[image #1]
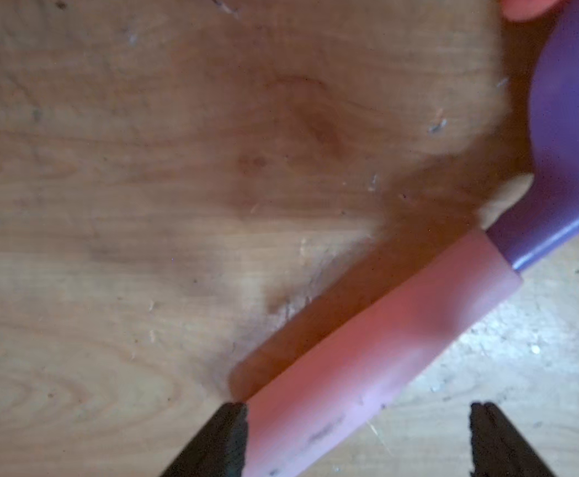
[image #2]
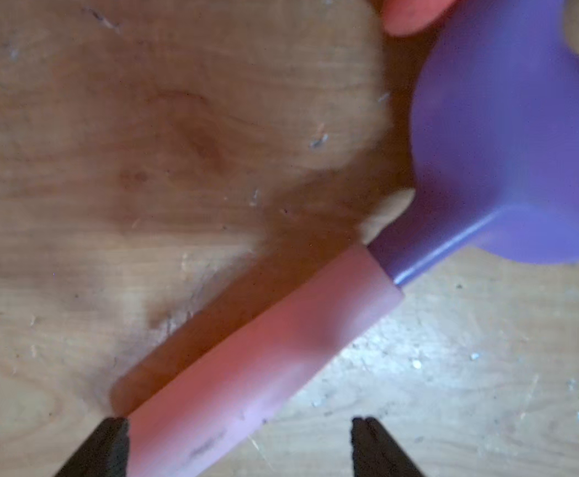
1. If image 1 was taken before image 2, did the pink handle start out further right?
yes
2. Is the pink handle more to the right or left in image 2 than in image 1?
left
